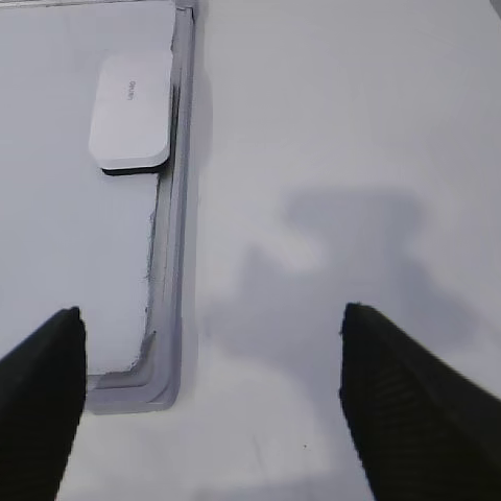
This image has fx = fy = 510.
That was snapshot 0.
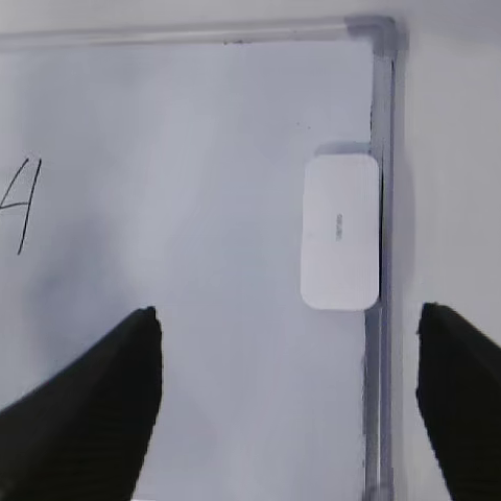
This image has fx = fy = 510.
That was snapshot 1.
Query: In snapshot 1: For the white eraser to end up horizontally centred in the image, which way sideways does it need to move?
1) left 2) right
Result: 1
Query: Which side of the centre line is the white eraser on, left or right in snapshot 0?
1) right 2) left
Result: 2
